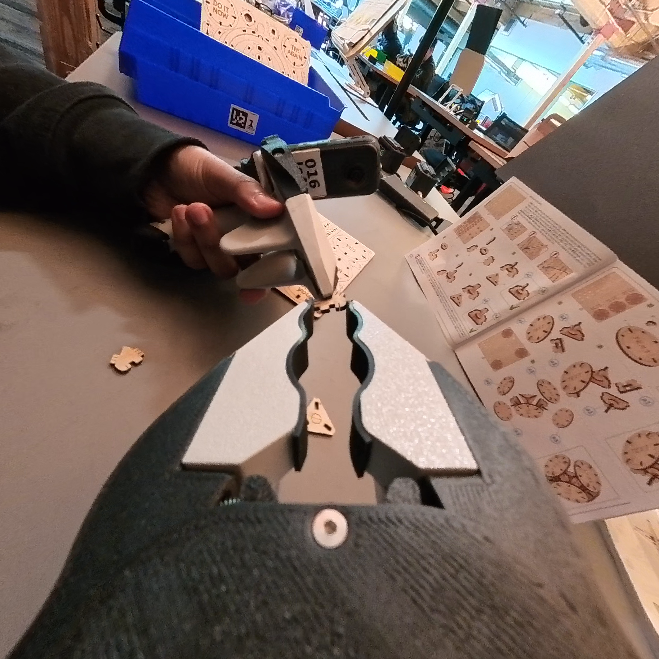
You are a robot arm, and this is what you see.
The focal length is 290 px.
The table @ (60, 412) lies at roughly 0.151 m from the camera.
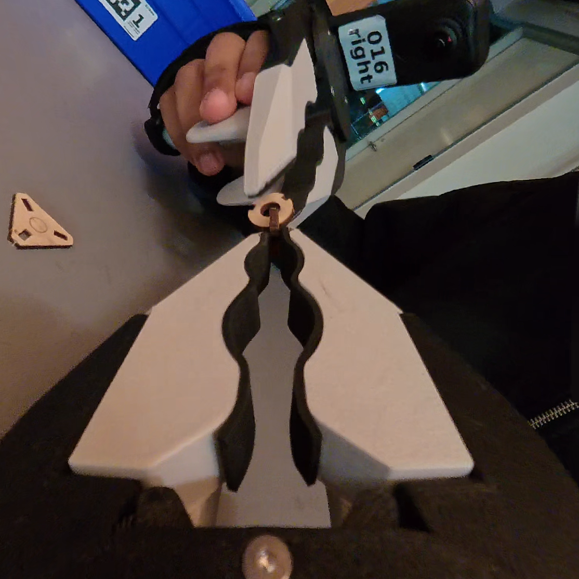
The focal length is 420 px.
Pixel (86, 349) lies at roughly 0.164 m from the camera.
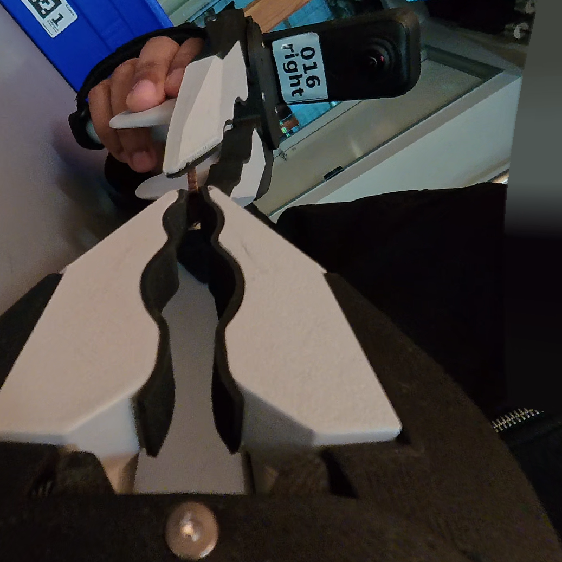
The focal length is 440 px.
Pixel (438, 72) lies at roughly 3.726 m from the camera.
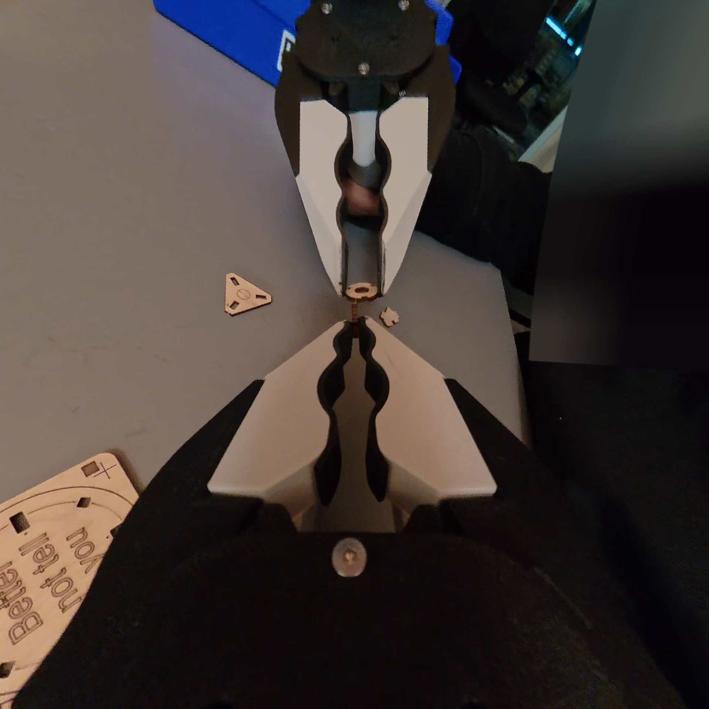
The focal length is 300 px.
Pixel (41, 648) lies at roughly 0.090 m from the camera.
